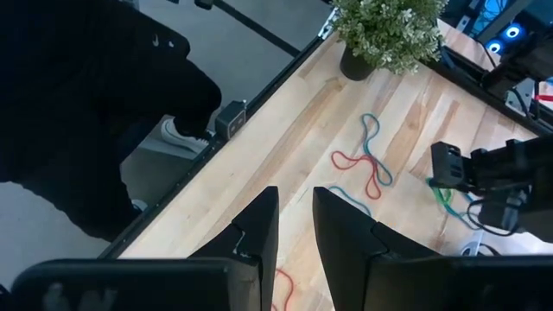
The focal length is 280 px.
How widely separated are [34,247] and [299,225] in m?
1.172

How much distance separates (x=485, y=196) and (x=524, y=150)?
0.251 feet

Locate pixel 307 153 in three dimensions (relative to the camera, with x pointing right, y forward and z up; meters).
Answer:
(0.058, 0.488, 0.003)

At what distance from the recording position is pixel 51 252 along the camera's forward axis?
1.067m

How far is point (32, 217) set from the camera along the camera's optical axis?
110.9 centimetres

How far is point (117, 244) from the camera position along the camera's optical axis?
372 mm

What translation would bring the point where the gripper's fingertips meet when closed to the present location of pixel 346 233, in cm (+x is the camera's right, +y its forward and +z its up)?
(0.9, -3.6, -0.2)

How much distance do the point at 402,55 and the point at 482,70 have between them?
1.036 ft

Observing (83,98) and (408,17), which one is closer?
(408,17)

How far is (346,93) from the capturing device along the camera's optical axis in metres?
0.562

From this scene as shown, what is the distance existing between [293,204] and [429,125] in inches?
13.22

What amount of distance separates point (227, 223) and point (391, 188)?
0.939ft

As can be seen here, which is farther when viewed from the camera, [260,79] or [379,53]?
[260,79]

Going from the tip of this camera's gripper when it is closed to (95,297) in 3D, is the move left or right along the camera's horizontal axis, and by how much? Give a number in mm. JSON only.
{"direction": "left", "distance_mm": 32}

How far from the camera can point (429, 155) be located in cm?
53.2

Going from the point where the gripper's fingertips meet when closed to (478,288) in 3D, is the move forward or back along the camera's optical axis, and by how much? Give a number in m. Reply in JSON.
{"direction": "back", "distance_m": 0.073}

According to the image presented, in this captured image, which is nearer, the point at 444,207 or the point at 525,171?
the point at 525,171

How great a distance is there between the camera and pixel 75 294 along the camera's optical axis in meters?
0.034

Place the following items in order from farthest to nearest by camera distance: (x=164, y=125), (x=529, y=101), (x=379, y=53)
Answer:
(x=164, y=125) → (x=529, y=101) → (x=379, y=53)

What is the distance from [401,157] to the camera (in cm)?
51.9

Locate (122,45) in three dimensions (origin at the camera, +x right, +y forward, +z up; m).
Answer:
(-0.327, 0.602, 0.238)

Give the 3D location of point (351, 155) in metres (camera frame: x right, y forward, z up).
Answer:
(0.138, 0.502, 0.000)

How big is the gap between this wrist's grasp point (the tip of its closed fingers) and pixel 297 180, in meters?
0.356

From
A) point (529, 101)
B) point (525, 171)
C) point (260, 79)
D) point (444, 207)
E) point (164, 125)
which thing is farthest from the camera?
point (260, 79)

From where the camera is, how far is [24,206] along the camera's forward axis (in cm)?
112.0

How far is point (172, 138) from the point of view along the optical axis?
47.09 inches

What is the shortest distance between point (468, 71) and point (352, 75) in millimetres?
287
